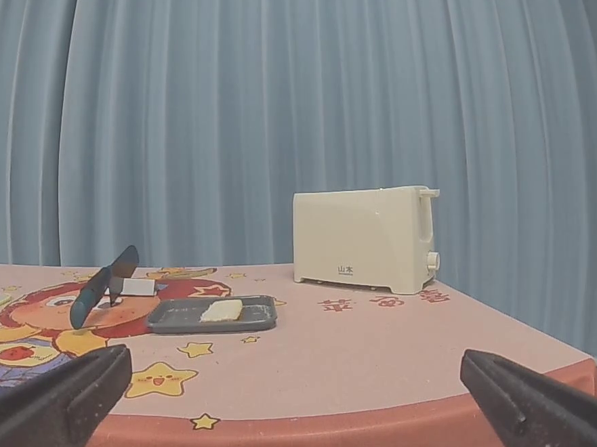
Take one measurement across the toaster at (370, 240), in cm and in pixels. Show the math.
Real size ~ 23.2 cm
Opposite edges: (293, 240), (432, 240)
Apparent size = 432 - 293 = 139 px
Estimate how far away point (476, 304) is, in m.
0.427
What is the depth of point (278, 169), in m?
1.293
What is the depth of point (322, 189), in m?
1.283
